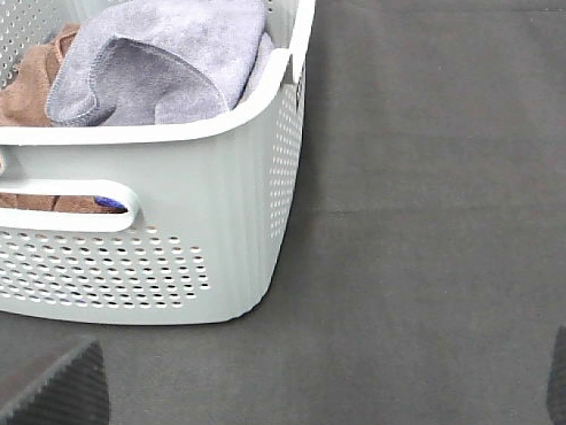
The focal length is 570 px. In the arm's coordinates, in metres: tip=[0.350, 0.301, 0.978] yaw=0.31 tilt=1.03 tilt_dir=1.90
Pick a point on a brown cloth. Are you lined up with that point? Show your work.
Brown cloth: pixel (12, 92)
Spot straight below the gripper: below the picture
Gap right in the picture ≈ -0.247 m
Gap up in the picture ≈ 0.311 m
Picture right, in the arm's axes = (cos(yaw), sin(yaw)) = (cos(0.31), sin(0.31)) = (0.952, 0.305)
Picture up, in the arm's axes = (-sin(yaw), cos(yaw)) = (-0.305, 0.952)
Move = gap right · picture right + gap up · picture up = -0.247 · (0.952, 0.305) + 0.311 · (-0.305, 0.952) = (-0.330, 0.221) m
Goal = tip + move = (0.350, 0.301) + (-0.330, 0.221) = (0.020, 0.522) m
Distance to move = √((-0.330)² + 0.221²) = 0.397 m
Lined up (within 0.02 m)? 0.397 ≥ 0.02, so no
